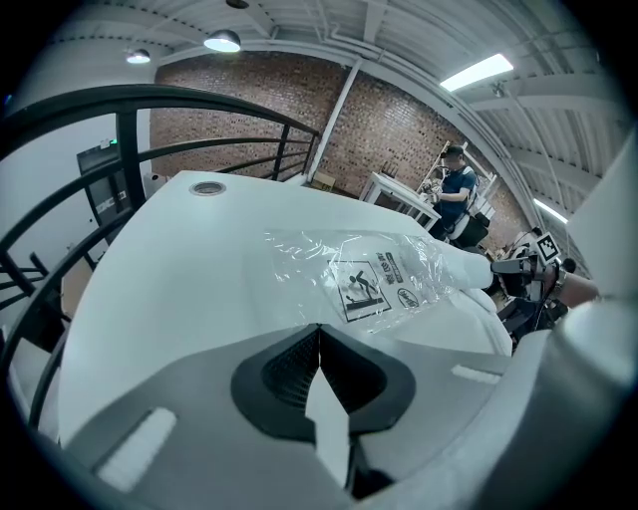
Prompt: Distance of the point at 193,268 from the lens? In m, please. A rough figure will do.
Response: 0.13 metres

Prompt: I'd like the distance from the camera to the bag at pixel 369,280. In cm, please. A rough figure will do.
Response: 21 centimetres

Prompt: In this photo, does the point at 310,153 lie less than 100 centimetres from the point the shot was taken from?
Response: no

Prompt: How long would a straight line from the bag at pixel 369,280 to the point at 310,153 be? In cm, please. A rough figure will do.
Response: 308 centimetres

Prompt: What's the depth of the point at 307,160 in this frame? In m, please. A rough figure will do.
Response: 2.61 metres

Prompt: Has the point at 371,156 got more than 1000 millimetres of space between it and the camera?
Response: yes

